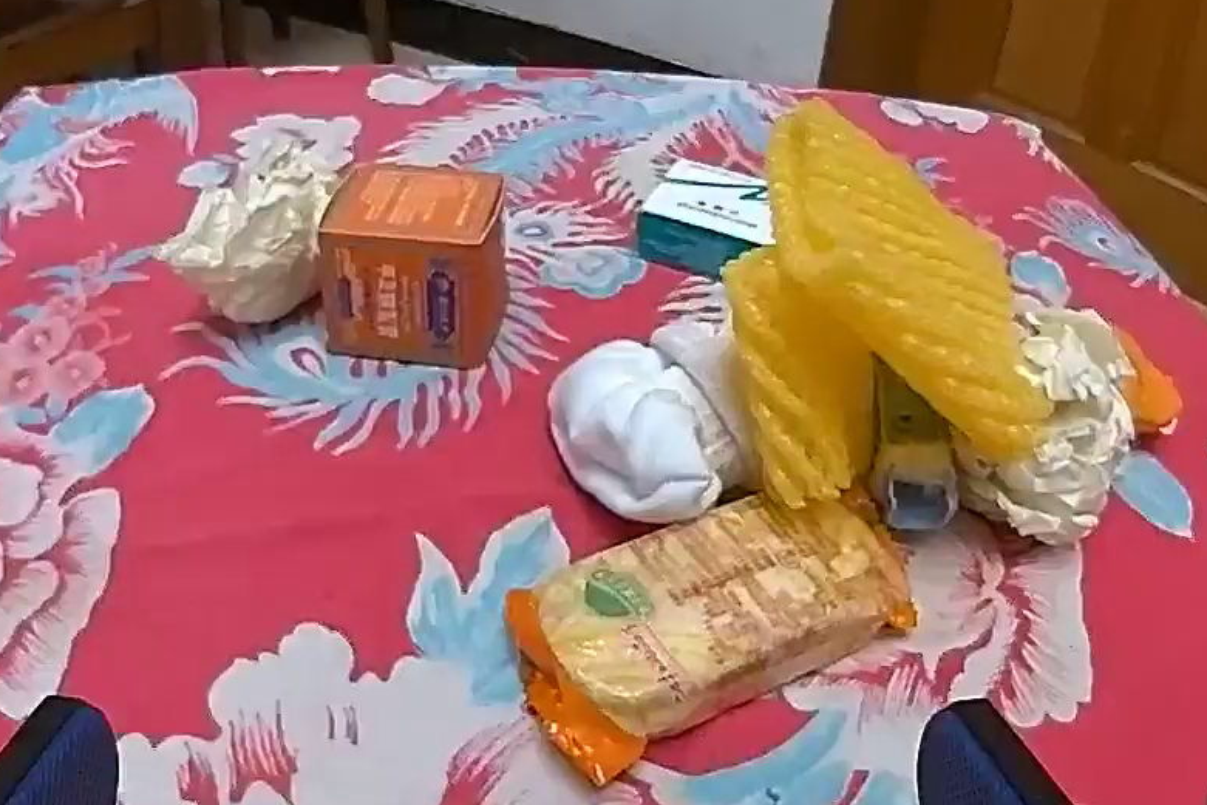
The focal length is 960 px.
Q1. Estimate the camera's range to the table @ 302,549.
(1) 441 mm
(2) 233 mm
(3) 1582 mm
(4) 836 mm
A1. 2

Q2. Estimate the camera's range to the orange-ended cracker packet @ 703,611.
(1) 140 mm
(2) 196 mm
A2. 2

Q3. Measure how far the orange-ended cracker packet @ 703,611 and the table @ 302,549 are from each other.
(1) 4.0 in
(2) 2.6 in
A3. 1

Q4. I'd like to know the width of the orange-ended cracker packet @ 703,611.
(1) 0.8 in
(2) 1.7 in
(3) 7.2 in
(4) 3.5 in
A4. 2

